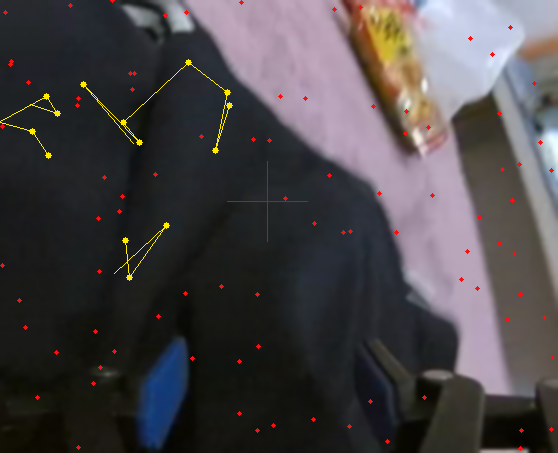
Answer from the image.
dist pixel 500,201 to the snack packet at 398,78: 6.2 feet
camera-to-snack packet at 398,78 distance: 2.4 feet
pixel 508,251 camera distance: 7.5 feet
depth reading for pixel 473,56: 3.1 feet
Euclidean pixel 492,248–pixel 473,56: 5.2 feet
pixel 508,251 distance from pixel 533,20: 3.4 feet
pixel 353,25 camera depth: 2.4 feet
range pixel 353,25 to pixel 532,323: 5.8 feet
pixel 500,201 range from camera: 8.0 feet
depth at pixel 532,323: 6.8 feet
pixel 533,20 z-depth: 6.9 feet
